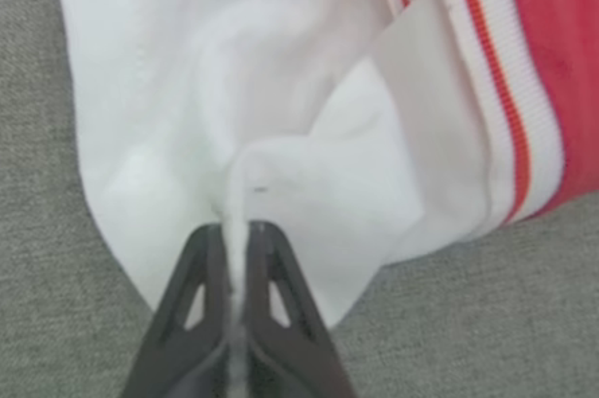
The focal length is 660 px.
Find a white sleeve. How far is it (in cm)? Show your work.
Pixel: (273, 102)
Edges: (80, 162), (451, 37)
Span in pixels = sqrt((451 - 80)^2 + (162 - 37)^2) = 391 px
Physical span: about 7.6 cm
Depth = focal length * physical span / span in pixels = 660 * 7.6 / 391 = 12.8 cm
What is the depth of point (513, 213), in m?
0.128
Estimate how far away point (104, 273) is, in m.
0.143
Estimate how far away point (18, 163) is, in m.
0.141
